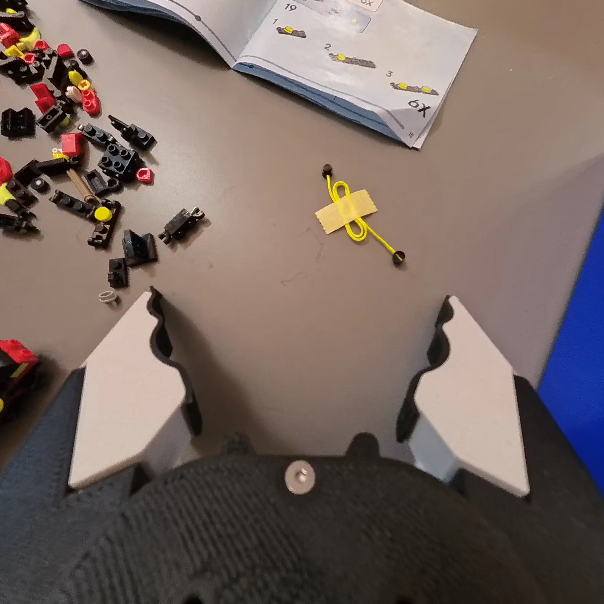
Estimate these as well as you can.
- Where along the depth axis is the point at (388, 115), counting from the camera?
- 15.1cm
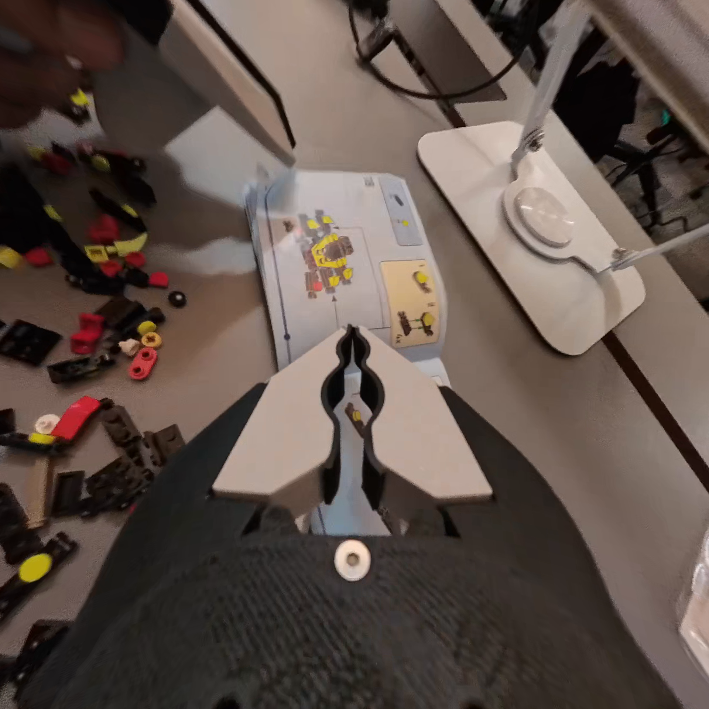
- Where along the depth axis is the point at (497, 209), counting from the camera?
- 26.0cm
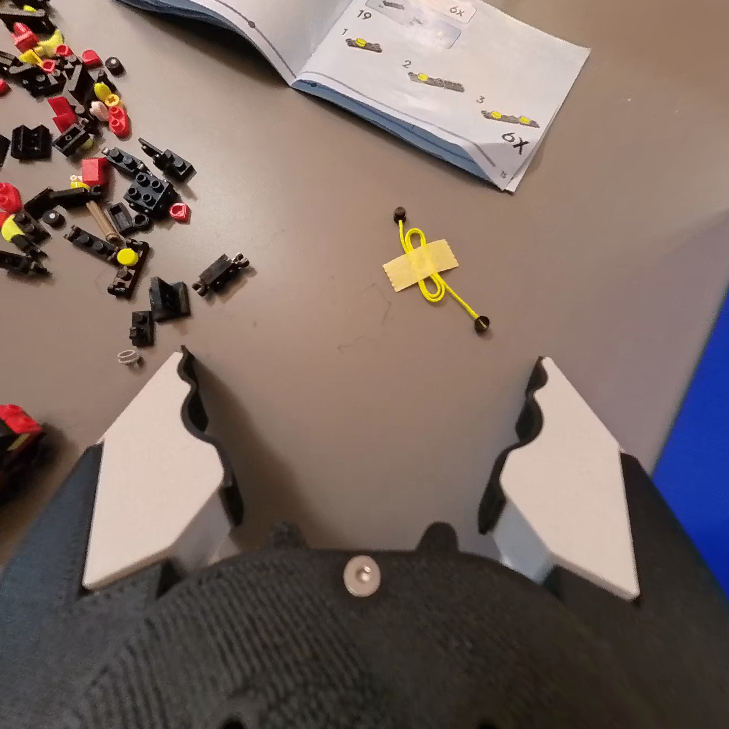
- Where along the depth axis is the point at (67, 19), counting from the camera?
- 17.5cm
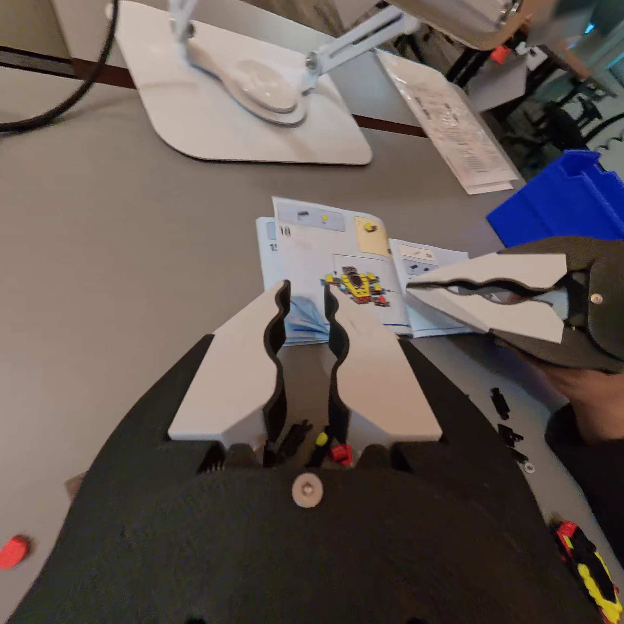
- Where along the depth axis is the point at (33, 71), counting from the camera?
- 17.2cm
